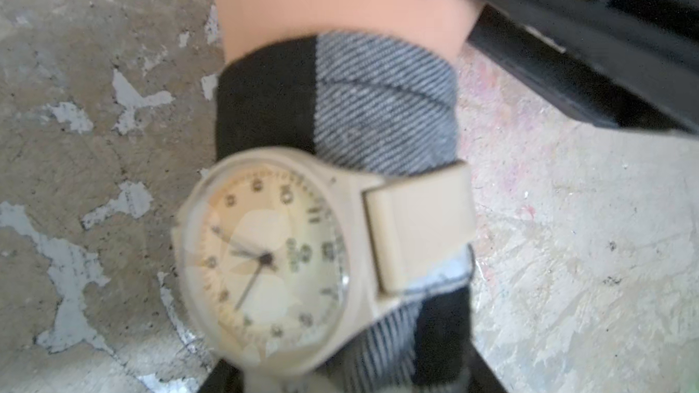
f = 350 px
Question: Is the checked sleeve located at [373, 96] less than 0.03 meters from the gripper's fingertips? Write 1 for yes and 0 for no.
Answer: 0

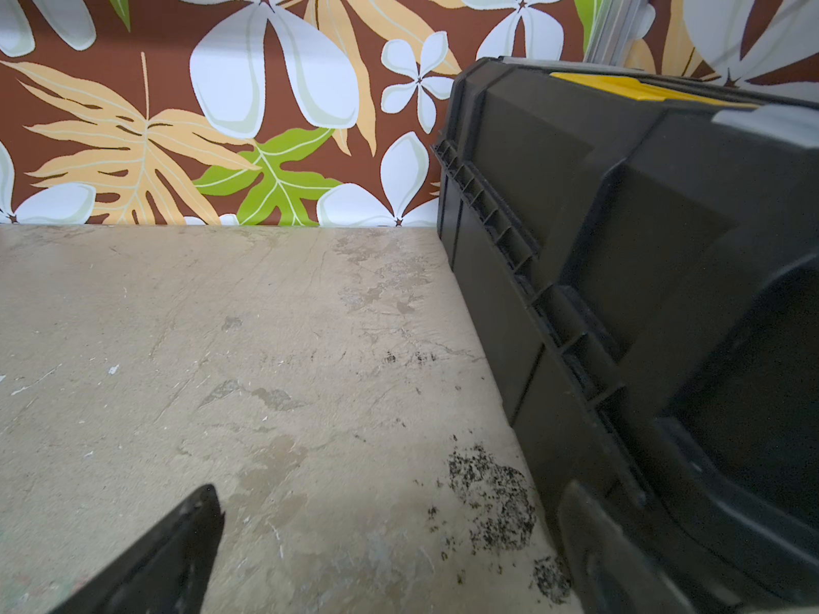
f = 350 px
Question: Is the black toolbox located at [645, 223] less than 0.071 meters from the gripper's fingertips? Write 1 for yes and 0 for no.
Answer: 0

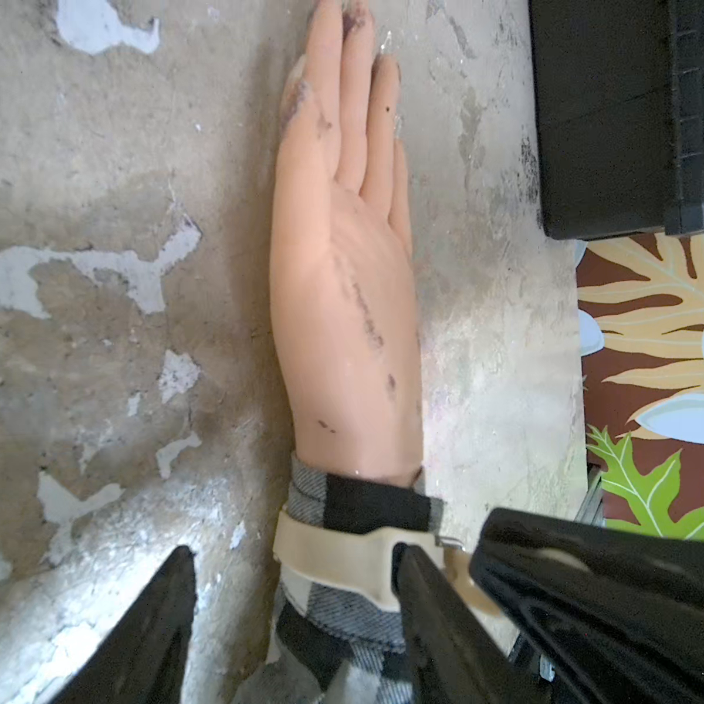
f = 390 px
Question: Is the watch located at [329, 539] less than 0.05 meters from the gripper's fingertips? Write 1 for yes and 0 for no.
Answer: 1

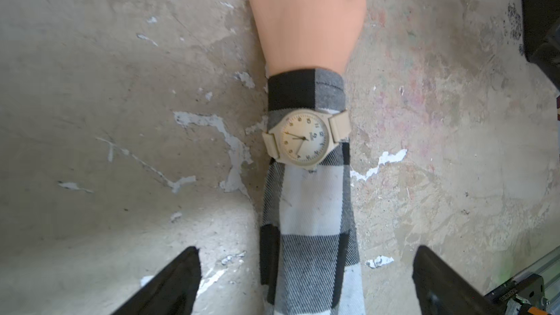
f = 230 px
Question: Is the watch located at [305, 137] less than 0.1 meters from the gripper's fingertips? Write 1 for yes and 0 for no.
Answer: 1

